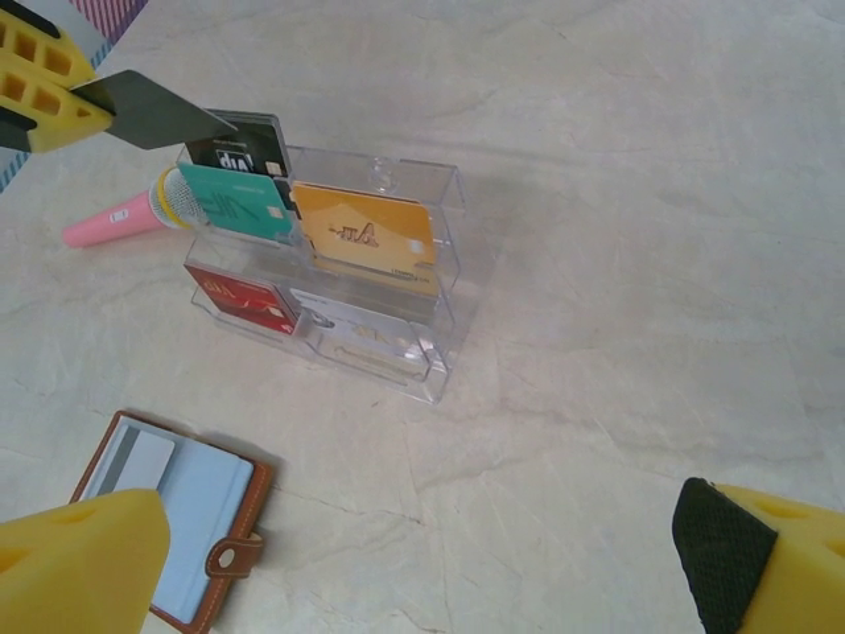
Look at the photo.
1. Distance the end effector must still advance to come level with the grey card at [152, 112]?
209 millimeters
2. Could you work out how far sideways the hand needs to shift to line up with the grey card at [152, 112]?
Left by 135 millimeters
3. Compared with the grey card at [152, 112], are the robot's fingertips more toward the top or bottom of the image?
Bottom
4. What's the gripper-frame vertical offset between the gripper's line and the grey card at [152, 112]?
Up by 51 millimeters
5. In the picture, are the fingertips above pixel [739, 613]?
Yes
